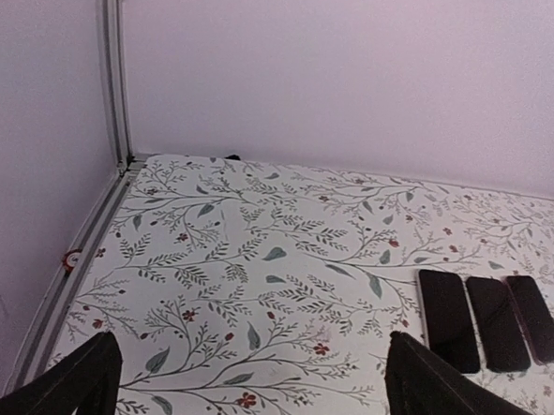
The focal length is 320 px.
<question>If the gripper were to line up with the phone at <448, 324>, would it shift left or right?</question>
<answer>Right.</answer>
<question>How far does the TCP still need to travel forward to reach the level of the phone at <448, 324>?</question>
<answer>About 14.5 cm.</answer>
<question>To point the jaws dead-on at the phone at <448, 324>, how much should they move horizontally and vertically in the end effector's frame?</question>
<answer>Right: 22.7 cm and down: 17.9 cm.</answer>
